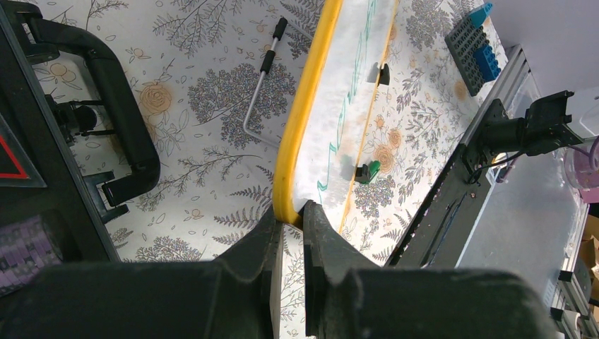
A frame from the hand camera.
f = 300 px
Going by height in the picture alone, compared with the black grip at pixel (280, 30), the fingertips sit lower.
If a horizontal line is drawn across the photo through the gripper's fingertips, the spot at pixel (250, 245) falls below it.
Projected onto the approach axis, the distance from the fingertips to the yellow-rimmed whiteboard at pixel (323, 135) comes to 3 cm.
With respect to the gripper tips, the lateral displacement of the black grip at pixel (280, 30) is 2 cm to the left.
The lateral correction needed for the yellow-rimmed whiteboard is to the right.
